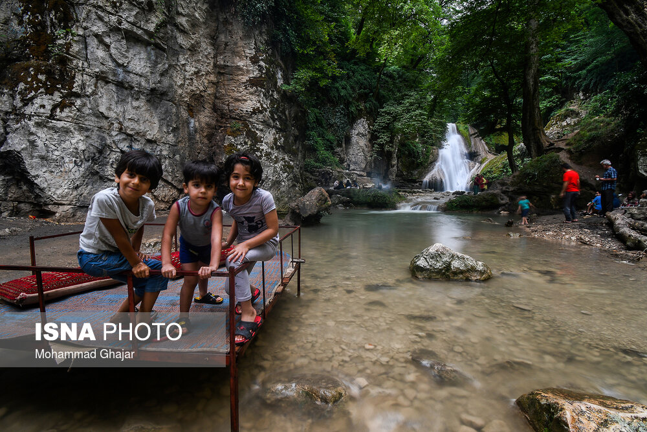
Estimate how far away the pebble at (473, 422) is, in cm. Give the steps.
Edge pixels: (459, 415), (484, 426)
Physical size ≈ 18.0 cm
Size in the image = √((484 - 459)² + (426 - 415)²) = 27 px
Focal length ≈ 280 px
Distance = focal length × physical size / size in the image = 280 × 18.0 / 27 = 186.7 cm
